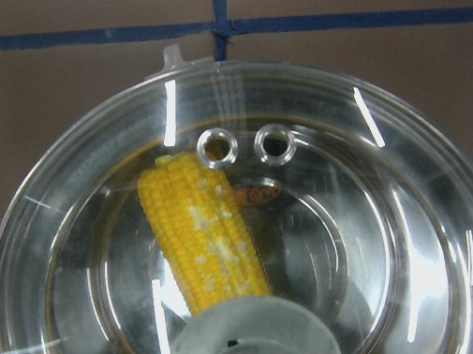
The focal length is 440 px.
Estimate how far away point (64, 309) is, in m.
0.236
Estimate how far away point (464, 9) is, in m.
0.297
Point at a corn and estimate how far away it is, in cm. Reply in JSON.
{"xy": [189, 207], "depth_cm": 23.4}
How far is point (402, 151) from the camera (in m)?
0.194
